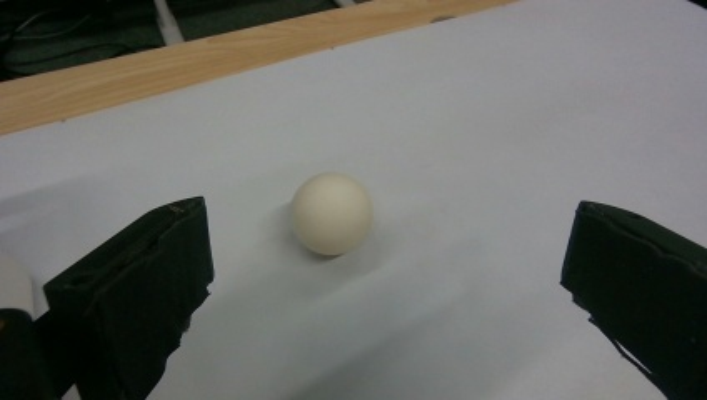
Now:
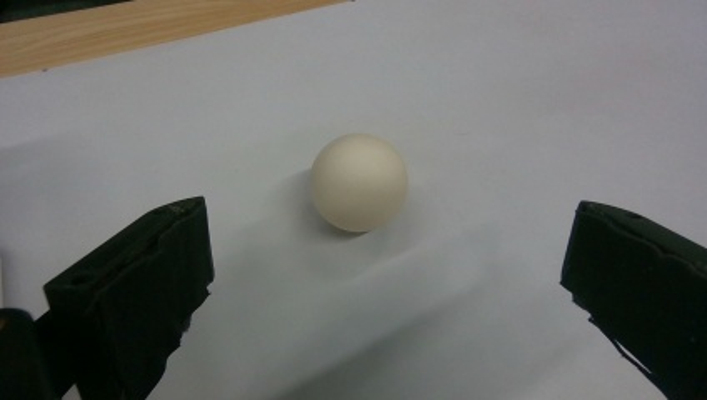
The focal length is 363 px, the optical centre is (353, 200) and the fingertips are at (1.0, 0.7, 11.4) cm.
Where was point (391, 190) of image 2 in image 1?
[358, 218]
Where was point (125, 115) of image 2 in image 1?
[133, 158]
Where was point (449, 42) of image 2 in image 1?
[415, 84]
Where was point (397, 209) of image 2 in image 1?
[366, 234]
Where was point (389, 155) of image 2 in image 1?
[355, 189]
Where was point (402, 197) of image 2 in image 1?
[369, 224]
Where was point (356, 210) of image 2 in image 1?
[329, 236]
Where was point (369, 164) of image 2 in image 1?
[338, 198]
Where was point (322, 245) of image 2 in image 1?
[303, 267]
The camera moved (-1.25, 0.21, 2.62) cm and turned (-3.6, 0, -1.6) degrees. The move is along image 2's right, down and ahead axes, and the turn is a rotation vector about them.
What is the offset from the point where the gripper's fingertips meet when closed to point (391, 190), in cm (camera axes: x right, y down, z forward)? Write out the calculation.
Same point in image 1: (358, 218)
Lens distortion: small
Corrected for the turn = (358, 218) rotated by (3.6, 0, 1.6) degrees = (358, 195)
Shift in x = 358 - 391 = -33 px
Pixels from centre = 358 - 353 = 5 px
Depth = (focal length * move right - pixels from centre * move ahead) / shift = (363 * (-1.25) - 5 * 2.62) / (-33) = (-453.75 - 13.1) / (-33) = -466.85 / (-33) = 14.1 cm
Right of the camera = (x - centre x) * depth / focal length = (391 - 353) * 14.1 / 363 = 1.5 cm
Down from the camera = (y - centre y) * depth / focal length = (190 - 200) * 14.1 / 363 = -0.4 cm
From the fingertips = (right, down, depth) - fingertips = (1.5, -0.4, 14.1) - (1.0, 0.7, 11.4) = (0.5, -1.1, 2.7) cm
If I closed now, would that point be between the fingertips? no
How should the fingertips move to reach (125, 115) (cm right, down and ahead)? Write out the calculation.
Same point in image 1: (133, 158)
Lens distortion: small, but there's too little parallax to triangulate reliably
Depth by eye ~ 18.7 cm
Right of the camera = (x - centre x) * depth / focal length = (125 - 353) * 18.7 / 363 = -11.7 cm
Down from the camera = (y - centre y) * depth / focal length = (115 - 200) * 18.7 / 363 = -4.4 cm
From the fingertips = (right, down, depth) - fingertips = (-11.7, -4.4, 18.7) - (1.0, 0.7, 11.4) = (-12.7, -5.1, 7.3) cm
If I closed now, would that point be between the fingertips? no
